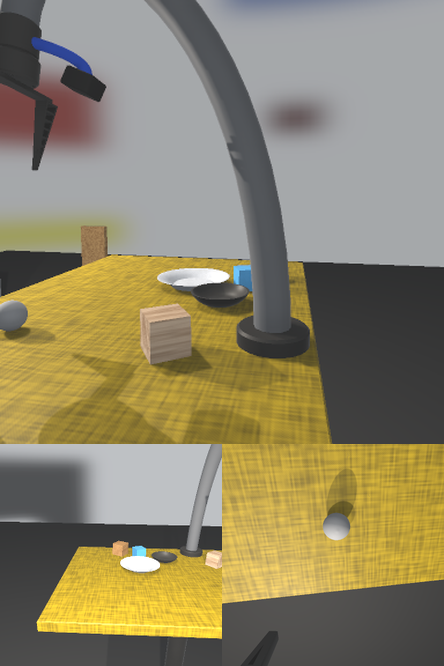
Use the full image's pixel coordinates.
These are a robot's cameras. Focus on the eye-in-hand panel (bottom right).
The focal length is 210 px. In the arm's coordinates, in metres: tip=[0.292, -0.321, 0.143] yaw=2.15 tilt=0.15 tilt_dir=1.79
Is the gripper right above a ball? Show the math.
Ball: pixel (336, 526)
Spot straight below the gripper: (338, 527)
Offset right in the picture ≈ -0.004 m
Offset up in the picture ≈ 0.001 m
Picture right, in the arm's axes = (cos(yaw), sin(yaw)) = (cos(2.15), sin(2.15)) = (-0.547, 0.837)
Picture up, in the arm's axes = (-sin(yaw), cos(yaw)) = (-0.837, -0.547)
Move = offset right × picture right + offset up × picture up = -0.004 × (-0.547, 0.837) + 0.001 × (-0.837, -0.547) = (0.001, -0.004) m
Goal = tip + move = (0.292, -0.321) + (0.001, -0.004) = (0.293, -0.325) m
Length of the move = √(0.001² + (-0.004)²) = 0.004 m
Lined up (within 0.02 m)? 0.004 < 0.02, so yes
